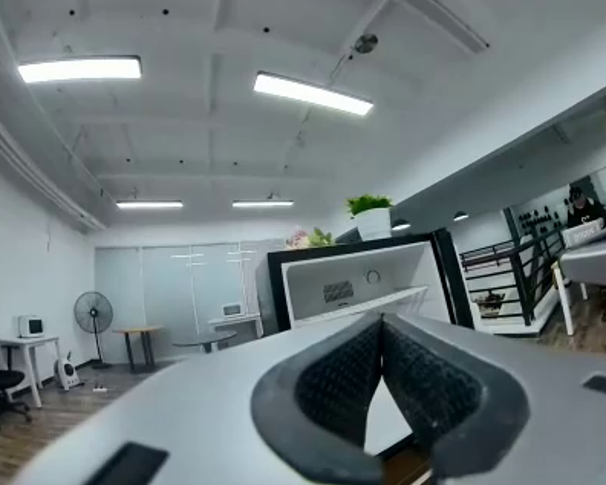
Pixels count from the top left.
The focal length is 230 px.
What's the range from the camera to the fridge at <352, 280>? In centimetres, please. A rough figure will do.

67 centimetres.

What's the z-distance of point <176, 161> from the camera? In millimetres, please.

4262 millimetres.

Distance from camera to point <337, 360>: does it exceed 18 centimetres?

No.

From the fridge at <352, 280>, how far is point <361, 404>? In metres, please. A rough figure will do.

0.59 metres.

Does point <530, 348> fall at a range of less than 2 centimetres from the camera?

No.

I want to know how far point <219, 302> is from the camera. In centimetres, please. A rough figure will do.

499 centimetres.

